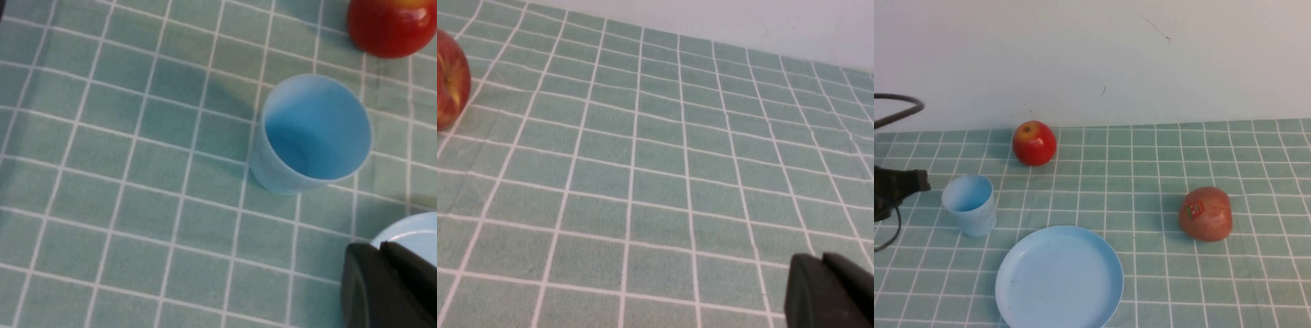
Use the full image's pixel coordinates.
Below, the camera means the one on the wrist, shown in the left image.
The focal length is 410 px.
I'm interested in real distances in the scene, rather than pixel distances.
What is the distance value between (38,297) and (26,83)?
18.9 centimetres

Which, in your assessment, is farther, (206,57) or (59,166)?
(206,57)

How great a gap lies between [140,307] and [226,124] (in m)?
0.180

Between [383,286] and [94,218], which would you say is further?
[94,218]

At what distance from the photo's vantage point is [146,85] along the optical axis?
0.397m

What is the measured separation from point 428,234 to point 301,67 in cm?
20.1

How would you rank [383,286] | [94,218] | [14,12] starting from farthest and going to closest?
[14,12], [94,218], [383,286]

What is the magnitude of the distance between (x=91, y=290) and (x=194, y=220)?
9.7 cm

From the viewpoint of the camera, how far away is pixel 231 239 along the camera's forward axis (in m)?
0.355

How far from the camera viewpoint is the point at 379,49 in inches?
16.61

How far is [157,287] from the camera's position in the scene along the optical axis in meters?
0.332

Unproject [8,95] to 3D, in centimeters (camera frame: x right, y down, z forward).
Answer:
(-18.8, -6.5, 37.2)

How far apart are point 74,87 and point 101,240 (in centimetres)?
14.6

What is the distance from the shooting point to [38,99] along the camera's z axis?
14.75 inches

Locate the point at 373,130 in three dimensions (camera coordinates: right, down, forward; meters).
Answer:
(0.151, -0.037, 0.412)

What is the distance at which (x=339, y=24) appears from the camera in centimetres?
46.3

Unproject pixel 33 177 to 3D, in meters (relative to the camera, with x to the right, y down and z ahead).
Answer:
(-0.156, 0.008, 0.348)

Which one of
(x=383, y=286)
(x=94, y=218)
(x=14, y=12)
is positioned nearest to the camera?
(x=383, y=286)

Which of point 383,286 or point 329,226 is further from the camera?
point 329,226

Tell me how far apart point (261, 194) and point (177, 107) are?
0.376 feet

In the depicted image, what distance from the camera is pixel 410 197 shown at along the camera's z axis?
0.389 m

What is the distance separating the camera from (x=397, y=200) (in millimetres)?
387

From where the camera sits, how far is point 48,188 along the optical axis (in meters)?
0.347
